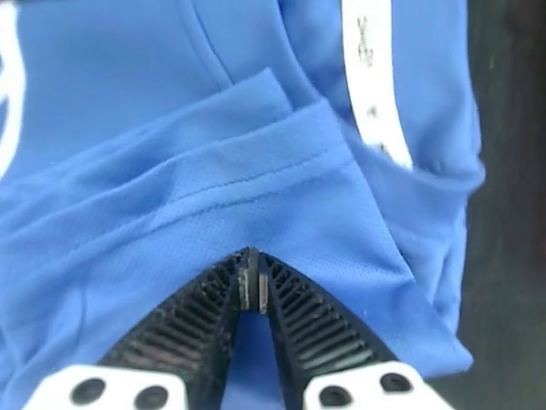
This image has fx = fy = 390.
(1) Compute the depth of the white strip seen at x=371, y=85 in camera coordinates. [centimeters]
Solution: 12.1
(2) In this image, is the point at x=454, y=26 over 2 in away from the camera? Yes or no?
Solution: yes
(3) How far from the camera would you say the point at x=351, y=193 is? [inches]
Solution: 4.8
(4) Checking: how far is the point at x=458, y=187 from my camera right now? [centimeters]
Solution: 12.1
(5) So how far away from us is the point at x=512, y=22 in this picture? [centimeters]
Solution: 11.8
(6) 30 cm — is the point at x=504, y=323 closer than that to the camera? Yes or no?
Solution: yes
